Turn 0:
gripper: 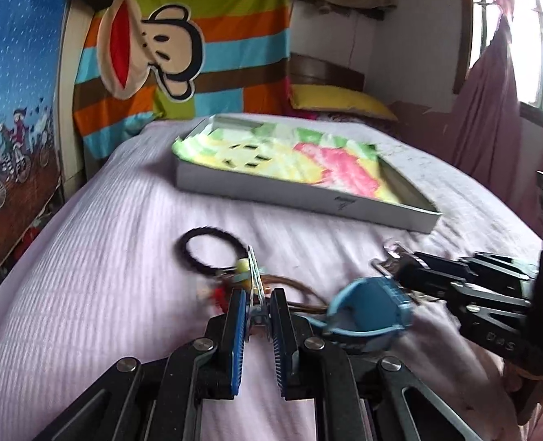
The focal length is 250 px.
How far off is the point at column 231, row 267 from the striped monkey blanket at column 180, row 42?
Somewhere around 61.3in.
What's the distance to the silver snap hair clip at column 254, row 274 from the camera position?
Somewhere near 5.7in.
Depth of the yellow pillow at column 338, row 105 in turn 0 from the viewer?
48.7in.
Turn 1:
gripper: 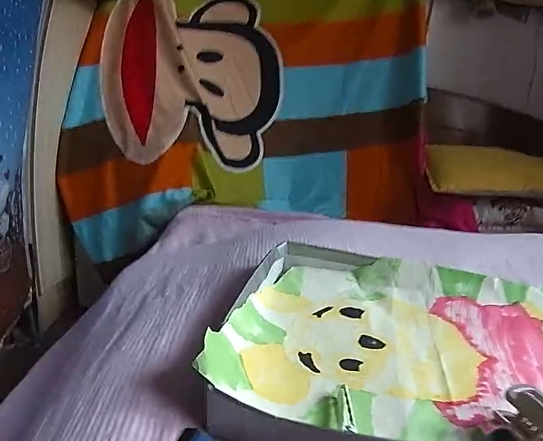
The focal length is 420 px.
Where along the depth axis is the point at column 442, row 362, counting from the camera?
Maybe 12.1in.
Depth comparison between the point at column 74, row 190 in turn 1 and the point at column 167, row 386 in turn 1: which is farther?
The point at column 74, row 190 in turn 1.
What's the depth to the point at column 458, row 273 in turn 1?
15.9in.
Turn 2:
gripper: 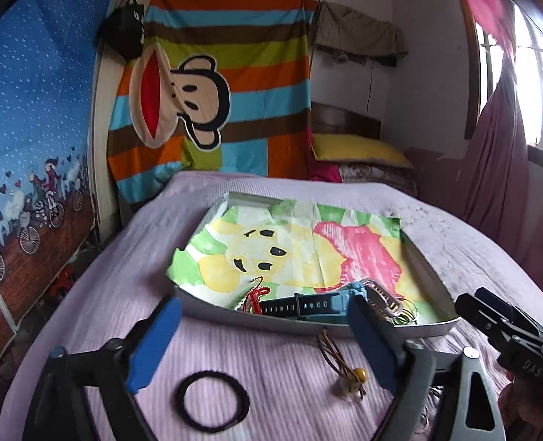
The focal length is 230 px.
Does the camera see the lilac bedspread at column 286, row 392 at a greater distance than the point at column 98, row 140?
Nope
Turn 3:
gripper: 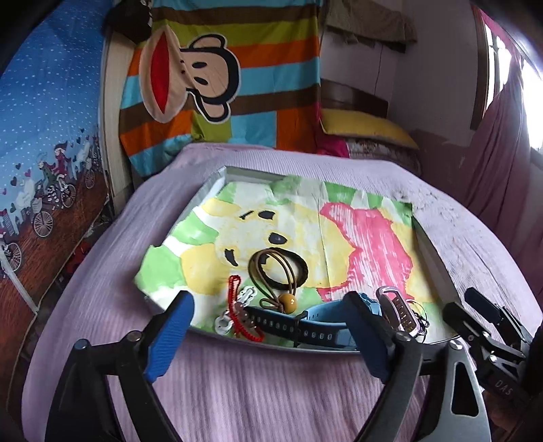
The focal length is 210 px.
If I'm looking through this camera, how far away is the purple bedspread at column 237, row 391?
Close to 4.9in.
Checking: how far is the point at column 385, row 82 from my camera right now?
That's 46.3in.
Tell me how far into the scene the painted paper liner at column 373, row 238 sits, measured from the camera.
Close to 11.3in.
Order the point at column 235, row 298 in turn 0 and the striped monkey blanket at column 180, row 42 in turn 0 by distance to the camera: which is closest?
That's the point at column 235, row 298 in turn 0.
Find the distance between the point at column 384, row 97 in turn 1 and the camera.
The point at column 384, row 97 in turn 1 sits about 57.6in away.
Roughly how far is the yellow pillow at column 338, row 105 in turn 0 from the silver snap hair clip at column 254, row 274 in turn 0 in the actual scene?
Best guess: 52.4in.
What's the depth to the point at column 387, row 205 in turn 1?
54.9in from the camera.
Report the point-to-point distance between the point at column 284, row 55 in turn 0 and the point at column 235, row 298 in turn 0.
Roughly 61.6in in a straight line.
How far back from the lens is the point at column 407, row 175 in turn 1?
53.9in, roughly.
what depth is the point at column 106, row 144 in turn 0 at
It's about 41.7in away.
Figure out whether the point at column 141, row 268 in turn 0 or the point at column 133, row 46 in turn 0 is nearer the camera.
The point at column 141, row 268 in turn 0 is the nearer one.
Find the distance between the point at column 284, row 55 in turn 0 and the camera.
About 50.3in.
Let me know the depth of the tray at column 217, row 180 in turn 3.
Close to 11.6in.
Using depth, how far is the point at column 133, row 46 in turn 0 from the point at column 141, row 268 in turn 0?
~56.0in
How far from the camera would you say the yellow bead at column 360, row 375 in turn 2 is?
5.9in from the camera.
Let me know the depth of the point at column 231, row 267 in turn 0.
Estimated at 6.8in.
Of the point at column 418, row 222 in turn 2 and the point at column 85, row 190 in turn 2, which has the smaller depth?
That's the point at column 418, row 222 in turn 2.
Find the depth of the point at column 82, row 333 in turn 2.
Roughly 5.2in.
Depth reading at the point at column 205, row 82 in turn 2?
It's 48.9in away.
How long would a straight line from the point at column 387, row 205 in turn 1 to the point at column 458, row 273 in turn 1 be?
Around 40.0in, point to point.
